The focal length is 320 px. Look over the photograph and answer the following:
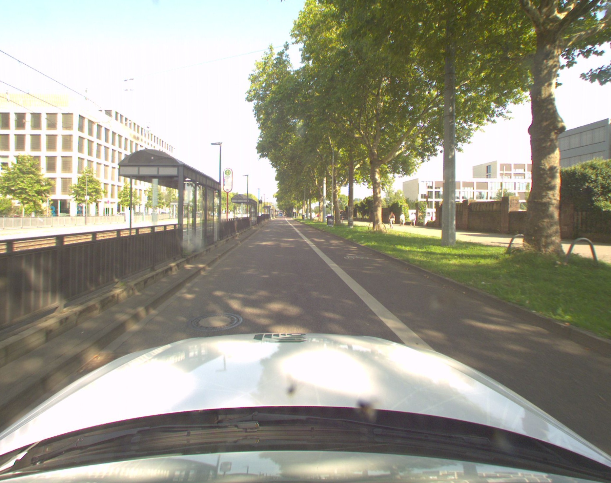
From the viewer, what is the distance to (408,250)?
12236mm

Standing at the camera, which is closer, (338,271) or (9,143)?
(338,271)

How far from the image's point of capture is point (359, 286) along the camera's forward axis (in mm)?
6780

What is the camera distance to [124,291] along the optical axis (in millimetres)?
5026

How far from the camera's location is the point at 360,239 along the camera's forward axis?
15961 millimetres

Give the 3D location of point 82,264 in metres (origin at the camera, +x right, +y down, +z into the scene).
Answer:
(-3.06, 0.32, 4.12)

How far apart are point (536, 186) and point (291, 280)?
709 cm

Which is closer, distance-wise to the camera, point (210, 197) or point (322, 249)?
point (210, 197)

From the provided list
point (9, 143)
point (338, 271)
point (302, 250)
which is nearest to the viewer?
point (338, 271)

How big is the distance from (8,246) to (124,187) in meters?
49.8

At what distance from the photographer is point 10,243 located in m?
14.5

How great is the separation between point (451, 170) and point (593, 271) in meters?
6.96

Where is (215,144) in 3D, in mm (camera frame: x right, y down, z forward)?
(-4377, -4612, 14628)

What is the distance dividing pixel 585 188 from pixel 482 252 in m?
9.98

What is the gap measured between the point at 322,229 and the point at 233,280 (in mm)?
20060

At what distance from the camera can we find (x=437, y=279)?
7380mm

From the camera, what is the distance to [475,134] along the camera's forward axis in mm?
26797

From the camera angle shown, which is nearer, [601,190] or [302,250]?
[302,250]

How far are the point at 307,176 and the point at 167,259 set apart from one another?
43.2 m

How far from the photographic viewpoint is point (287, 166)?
121 feet

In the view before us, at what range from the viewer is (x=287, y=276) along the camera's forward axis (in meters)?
7.77

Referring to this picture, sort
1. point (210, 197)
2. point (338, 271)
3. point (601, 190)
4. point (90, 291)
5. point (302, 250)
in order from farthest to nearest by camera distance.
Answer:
point (601, 190) → point (302, 250) → point (210, 197) → point (338, 271) → point (90, 291)

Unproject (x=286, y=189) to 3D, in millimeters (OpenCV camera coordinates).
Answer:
(-4200, -10857, 66248)
